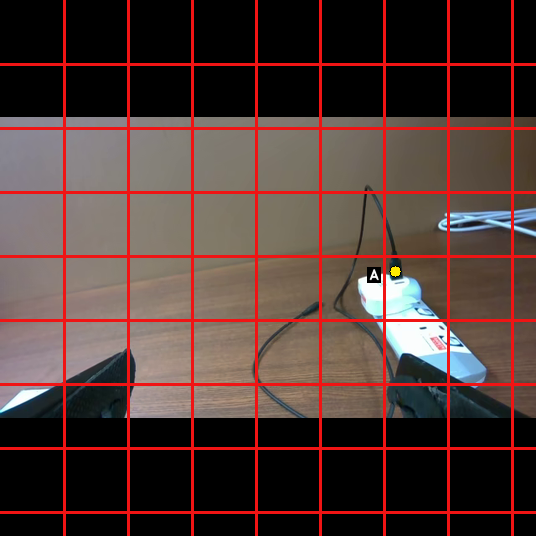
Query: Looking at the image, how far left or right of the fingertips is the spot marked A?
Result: Maybe 163mm to the right.
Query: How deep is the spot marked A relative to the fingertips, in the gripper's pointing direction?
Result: Roughly 240mm.
